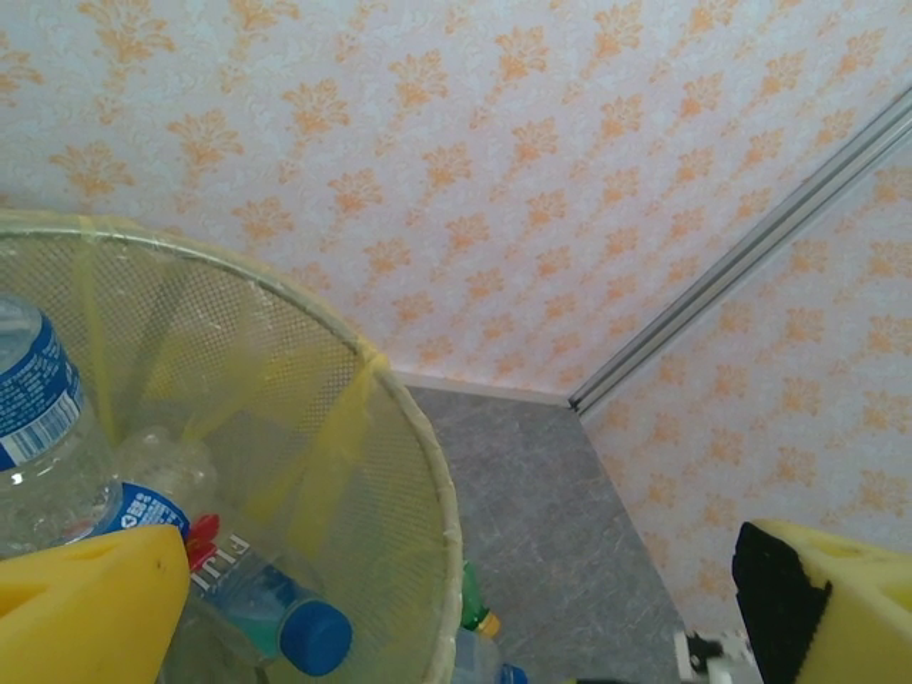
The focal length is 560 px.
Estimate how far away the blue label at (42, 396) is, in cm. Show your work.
Physical size ≈ 5.5 cm
Edges: (42, 315), (42, 452)
Apparent size = 452 - 315 = 137 px
Distance = focal length × physical size / apparent size = 560 × 5.5 / 137 = 22.5 cm
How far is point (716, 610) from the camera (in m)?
0.778
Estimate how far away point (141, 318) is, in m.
0.293
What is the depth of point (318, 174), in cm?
52.5
